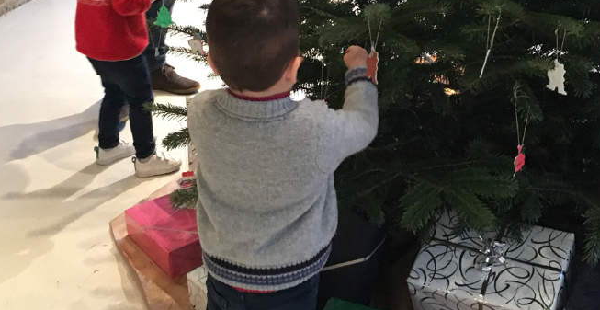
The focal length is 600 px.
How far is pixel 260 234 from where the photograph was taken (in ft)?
3.03

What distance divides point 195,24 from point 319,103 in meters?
2.45

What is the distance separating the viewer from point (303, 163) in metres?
0.87

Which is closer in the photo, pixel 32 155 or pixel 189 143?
pixel 189 143

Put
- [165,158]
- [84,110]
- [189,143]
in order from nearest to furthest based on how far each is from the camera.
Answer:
[189,143] < [165,158] < [84,110]

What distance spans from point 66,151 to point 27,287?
696mm

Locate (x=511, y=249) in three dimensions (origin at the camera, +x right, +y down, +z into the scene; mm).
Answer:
(422, 189, 1193)

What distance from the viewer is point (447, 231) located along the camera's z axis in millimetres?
1244

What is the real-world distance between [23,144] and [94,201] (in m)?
0.49

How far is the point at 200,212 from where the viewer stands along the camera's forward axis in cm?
102

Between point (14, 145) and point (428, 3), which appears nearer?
point (428, 3)

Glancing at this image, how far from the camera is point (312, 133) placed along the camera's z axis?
0.85m

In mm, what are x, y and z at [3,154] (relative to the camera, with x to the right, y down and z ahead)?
(-998, -3, 2054)

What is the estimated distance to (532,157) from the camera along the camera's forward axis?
126 cm

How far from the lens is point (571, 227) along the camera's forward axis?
128 centimetres

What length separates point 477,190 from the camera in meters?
0.93

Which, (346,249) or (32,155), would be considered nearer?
(346,249)

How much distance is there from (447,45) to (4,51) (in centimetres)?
258

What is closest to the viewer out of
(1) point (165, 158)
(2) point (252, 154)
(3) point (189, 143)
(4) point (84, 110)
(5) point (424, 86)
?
(2) point (252, 154)

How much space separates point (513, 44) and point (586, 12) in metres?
0.14

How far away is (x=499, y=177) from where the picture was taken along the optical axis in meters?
0.93

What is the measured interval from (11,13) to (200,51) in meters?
2.58

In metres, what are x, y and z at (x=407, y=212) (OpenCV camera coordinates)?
(0.17, 0.09, 0.93)
